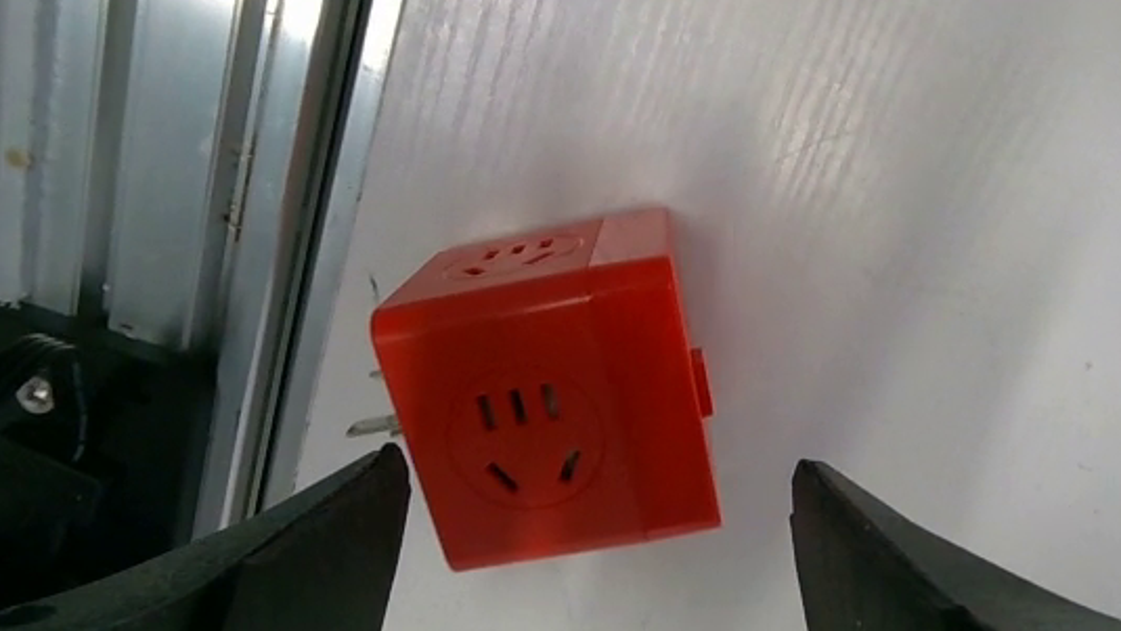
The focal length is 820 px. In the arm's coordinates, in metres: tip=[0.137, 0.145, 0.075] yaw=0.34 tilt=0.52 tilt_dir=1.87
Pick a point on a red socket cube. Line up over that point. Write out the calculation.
Red socket cube: pixel (560, 403)
Spot straight below the gripper: (598, 449)
Error right in the image ≈ -0.007 m
Error up in the image ≈ 0.010 m
Image right, in the arm's axes = (cos(yaw), sin(yaw)) = (cos(0.34), sin(0.34)) = (0.943, 0.333)
Image up, in the arm's axes = (-sin(yaw), cos(yaw)) = (-0.333, 0.943)
Move = error right * image right + error up * image up = -0.007 * (0.943, 0.333) + 0.010 * (-0.333, 0.943) = (-0.010, 0.007) m
New position = tip + move = (0.137, 0.145) + (-0.010, 0.007) = (0.127, 0.152) m
Length of the move = sqrt((-0.010)^2 + 0.007^2) = 0.012 m
Lined up to begin with (within 0.02 m)? 0.012 < 0.02, so yes
